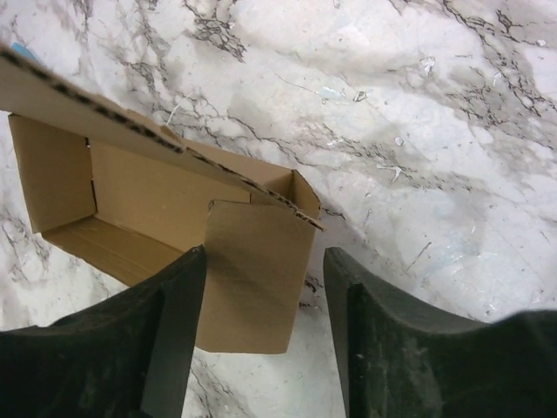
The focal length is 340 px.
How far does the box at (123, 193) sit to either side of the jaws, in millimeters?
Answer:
112 millimeters to the left
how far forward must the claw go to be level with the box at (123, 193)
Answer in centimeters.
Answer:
9.8 centimeters
